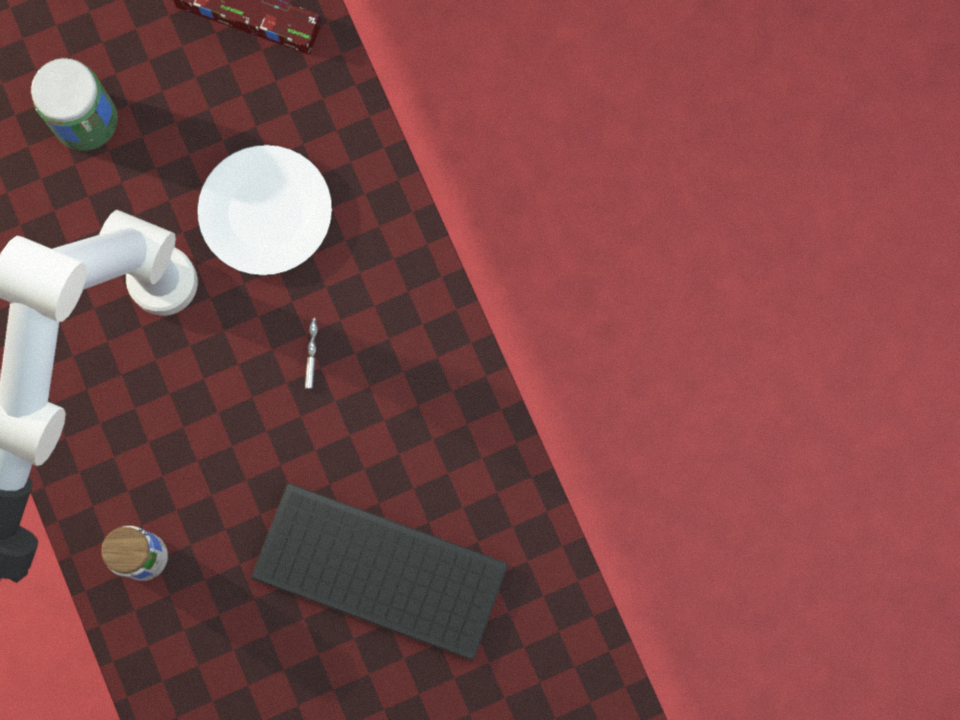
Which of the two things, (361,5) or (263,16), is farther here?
(361,5)

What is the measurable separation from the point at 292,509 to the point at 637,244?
107.0cm

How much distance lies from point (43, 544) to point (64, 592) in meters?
0.09

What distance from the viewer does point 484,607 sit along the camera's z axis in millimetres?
2136

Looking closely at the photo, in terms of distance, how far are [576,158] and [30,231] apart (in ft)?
3.68

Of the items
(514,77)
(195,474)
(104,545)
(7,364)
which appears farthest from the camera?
(514,77)

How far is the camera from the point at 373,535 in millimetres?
2155

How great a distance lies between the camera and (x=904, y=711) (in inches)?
112.60

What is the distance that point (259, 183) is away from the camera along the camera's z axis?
2.25 meters

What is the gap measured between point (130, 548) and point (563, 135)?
51.72 inches

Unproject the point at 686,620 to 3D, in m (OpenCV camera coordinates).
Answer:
(0.352, 0.444, 2.887)

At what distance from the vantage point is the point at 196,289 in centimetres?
222.2

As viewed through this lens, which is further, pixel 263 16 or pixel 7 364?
pixel 263 16

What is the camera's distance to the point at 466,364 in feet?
7.25

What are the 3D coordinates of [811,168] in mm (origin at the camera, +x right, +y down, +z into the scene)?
(593, -343, 3032)

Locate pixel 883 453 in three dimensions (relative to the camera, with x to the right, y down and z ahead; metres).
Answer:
(0.700, 0.162, 2.939)

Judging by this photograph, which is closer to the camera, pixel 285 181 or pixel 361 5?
pixel 285 181

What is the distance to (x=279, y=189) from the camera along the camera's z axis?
2248mm

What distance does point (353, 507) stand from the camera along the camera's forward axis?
216.2cm

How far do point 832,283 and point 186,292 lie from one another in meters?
1.28

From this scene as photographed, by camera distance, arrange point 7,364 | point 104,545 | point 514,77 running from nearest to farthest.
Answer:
point 7,364
point 104,545
point 514,77

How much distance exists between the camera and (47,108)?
84.16 inches

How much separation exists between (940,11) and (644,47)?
1.788 feet
